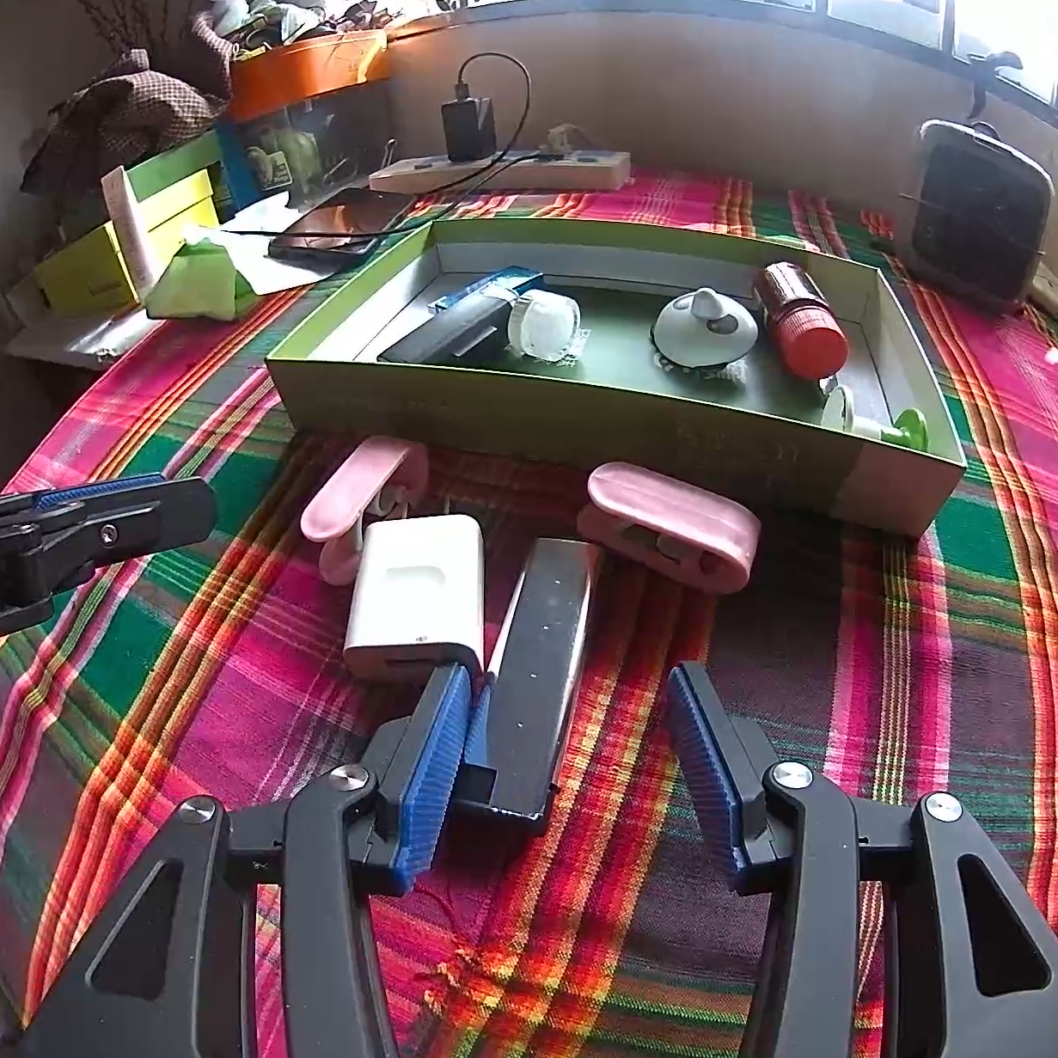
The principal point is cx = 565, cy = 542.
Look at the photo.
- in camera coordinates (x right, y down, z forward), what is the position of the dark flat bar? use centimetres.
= (-0.6, 3.1, 11.7)
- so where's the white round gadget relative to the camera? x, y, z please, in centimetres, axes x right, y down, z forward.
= (5.7, -8.5, 19.3)
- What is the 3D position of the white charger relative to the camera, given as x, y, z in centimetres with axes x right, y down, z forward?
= (-3.5, 1.2, 12.2)
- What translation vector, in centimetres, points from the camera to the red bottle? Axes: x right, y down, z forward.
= (9.3, -8.6, 17.9)
